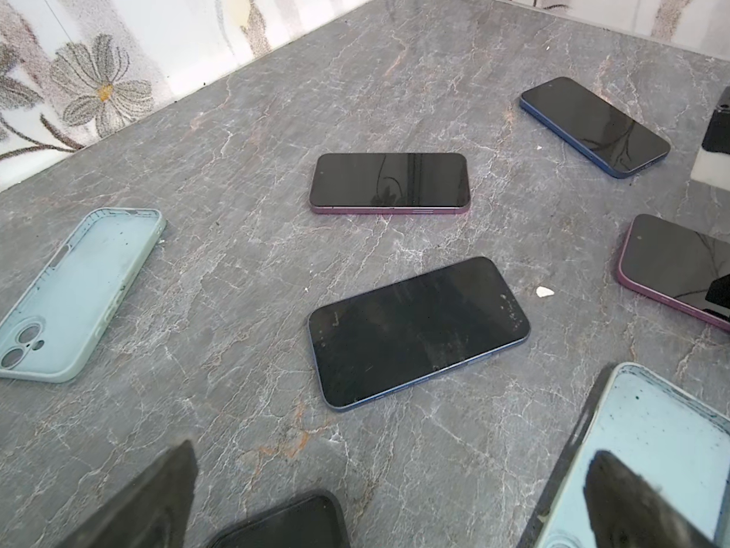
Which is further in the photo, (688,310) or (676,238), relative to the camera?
(676,238)

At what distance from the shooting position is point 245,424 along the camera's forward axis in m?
0.26

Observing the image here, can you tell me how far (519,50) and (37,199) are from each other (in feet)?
1.89

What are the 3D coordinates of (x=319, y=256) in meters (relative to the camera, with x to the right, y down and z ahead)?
(-0.036, -0.015, 0.332)

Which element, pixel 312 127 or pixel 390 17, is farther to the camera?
pixel 390 17

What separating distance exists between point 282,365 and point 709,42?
26.99 inches

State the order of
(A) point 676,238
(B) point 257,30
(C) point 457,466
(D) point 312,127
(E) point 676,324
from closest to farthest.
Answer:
(C) point 457,466
(E) point 676,324
(A) point 676,238
(D) point 312,127
(B) point 257,30

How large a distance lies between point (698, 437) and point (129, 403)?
0.35 metres

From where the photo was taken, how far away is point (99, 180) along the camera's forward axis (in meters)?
0.42

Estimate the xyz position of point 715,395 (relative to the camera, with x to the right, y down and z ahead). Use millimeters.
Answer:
(217, 70, 235)

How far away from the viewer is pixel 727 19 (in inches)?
18.52

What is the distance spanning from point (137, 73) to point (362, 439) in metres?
0.50

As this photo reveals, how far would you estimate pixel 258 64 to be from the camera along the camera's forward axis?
0.53 metres

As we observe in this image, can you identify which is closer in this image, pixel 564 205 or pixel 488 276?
pixel 488 276

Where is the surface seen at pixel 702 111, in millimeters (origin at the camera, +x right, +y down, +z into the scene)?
(360, -161, 383)

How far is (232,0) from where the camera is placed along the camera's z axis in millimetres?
527

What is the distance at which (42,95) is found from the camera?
44.5 centimetres

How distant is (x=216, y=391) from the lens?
0.909 feet

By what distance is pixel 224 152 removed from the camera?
1.396ft

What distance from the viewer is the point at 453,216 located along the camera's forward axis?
0.34 meters

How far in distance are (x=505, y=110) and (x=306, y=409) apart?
35.2 centimetres

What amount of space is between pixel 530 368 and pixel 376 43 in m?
0.47

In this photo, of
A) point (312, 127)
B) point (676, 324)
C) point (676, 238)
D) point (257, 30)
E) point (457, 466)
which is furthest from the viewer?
point (257, 30)
